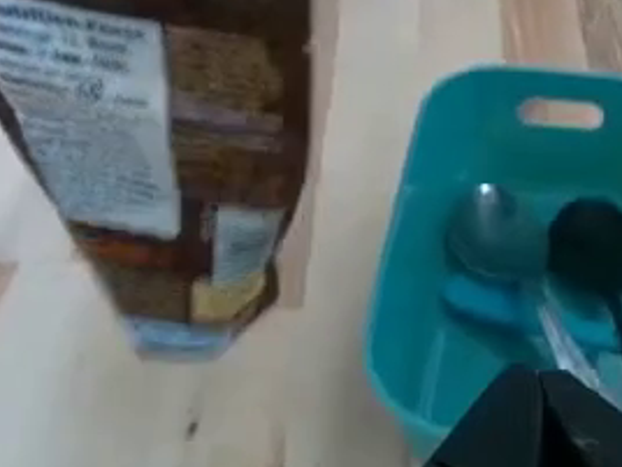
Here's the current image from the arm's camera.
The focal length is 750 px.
How far into the scene is pixel (45, 84), counting from the camera in inches? Approx. 7.3 inches.
Of pixel (165, 133) and pixel (495, 40), which is a longer way from the camera? Pixel (495, 40).
What's the camera depth reading for pixel (326, 289) in inches? Approx. 12.1 inches.
Is pixel (103, 38) less than 20 inches from the camera? Yes.
How far is pixel (326, 289) located from pixel (193, 303) in inches? Approx. 3.7 inches.
